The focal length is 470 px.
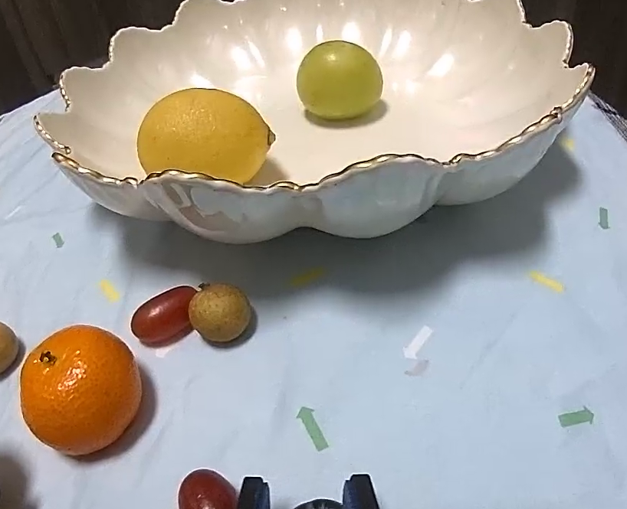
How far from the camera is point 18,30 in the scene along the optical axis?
57.8 cm

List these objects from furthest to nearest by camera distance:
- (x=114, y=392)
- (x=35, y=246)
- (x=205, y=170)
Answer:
(x=35, y=246) > (x=205, y=170) > (x=114, y=392)

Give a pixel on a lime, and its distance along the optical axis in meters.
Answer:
(340, 77), 0.244 meters

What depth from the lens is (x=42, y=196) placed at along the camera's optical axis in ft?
0.904

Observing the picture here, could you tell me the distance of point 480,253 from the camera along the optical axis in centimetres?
19.1

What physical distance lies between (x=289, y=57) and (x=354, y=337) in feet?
0.789

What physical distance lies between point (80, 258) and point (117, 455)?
117 millimetres

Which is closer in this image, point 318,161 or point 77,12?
point 318,161

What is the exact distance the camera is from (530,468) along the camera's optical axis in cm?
12.5

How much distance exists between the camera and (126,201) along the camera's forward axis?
177mm

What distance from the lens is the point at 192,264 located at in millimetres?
209

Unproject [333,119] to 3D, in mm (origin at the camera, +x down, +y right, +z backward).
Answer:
(-79, 11, -269)

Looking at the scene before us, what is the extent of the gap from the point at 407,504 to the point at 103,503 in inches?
4.00

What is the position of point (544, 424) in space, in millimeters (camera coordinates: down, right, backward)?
(52, 76, -134)

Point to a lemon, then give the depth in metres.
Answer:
(202, 135), 0.195 metres

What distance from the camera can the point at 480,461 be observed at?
130 millimetres

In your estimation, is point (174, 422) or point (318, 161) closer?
point (174, 422)

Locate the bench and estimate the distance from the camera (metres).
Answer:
(451, 376), 0.153 metres

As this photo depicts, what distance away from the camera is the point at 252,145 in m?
0.204

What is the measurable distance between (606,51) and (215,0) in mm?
513

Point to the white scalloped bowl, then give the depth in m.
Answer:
(490, 92), 0.257 m
